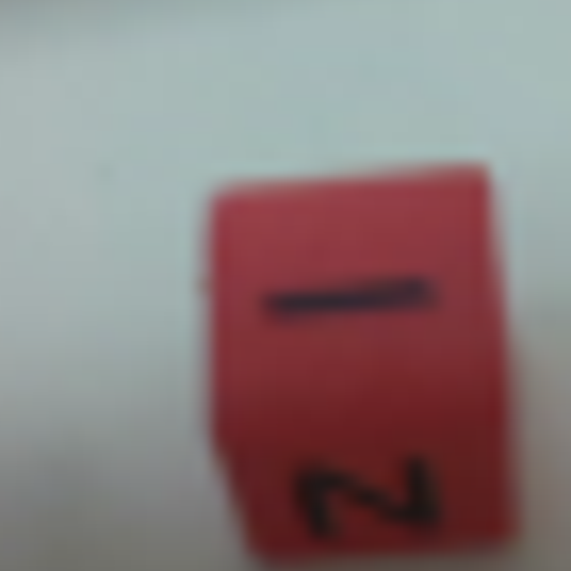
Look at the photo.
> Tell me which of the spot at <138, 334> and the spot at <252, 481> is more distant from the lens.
the spot at <138, 334>
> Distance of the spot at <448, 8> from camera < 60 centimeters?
yes
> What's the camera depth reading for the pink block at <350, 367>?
around 18.9 centimeters
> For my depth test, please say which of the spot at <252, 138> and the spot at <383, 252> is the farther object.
the spot at <252, 138>
